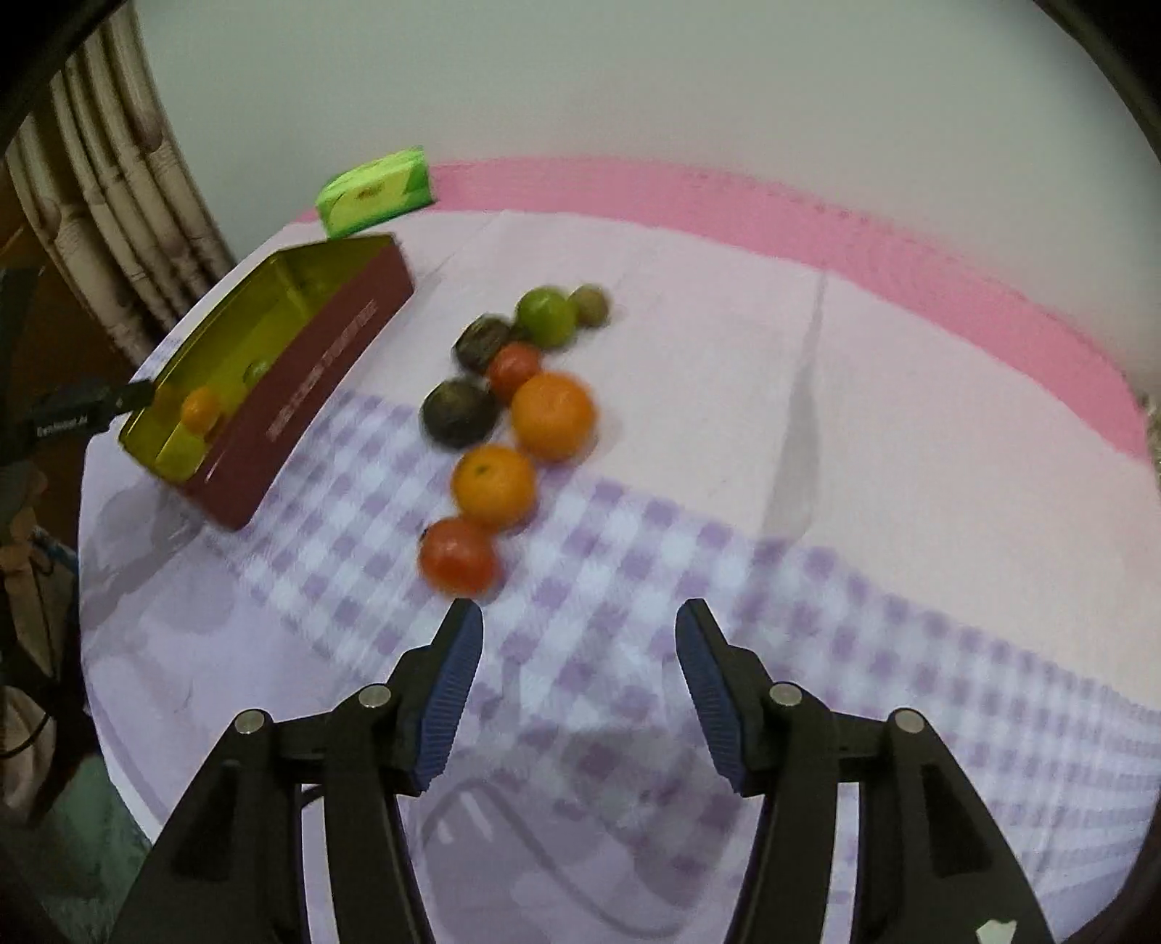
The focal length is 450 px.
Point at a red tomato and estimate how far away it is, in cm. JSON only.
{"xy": [457, 555], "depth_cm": 16.4}
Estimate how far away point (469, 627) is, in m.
0.106
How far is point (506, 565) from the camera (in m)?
0.187
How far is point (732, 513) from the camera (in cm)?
19.0
